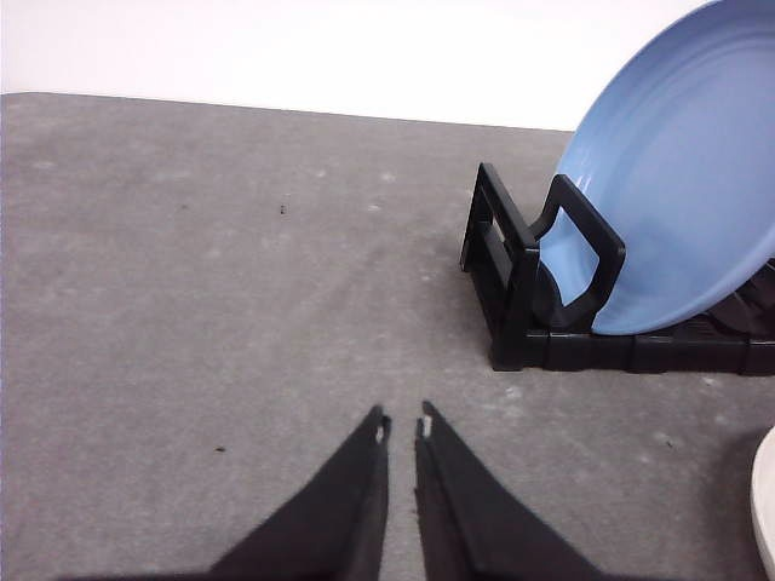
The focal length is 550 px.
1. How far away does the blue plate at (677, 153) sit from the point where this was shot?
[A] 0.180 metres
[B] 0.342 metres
B
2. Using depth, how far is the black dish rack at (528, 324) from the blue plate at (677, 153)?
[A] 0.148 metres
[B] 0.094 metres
A
